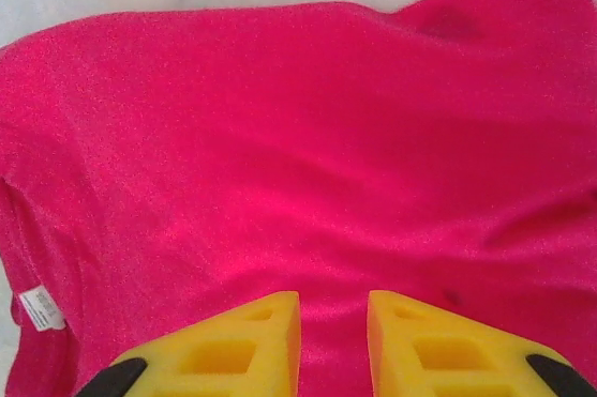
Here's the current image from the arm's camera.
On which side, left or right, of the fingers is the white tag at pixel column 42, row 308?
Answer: Left.
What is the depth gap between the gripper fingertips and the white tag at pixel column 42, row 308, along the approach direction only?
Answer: 10.4 centimeters.
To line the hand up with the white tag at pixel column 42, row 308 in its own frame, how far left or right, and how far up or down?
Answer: Left 16.2 centimeters and down 11.0 centimeters.
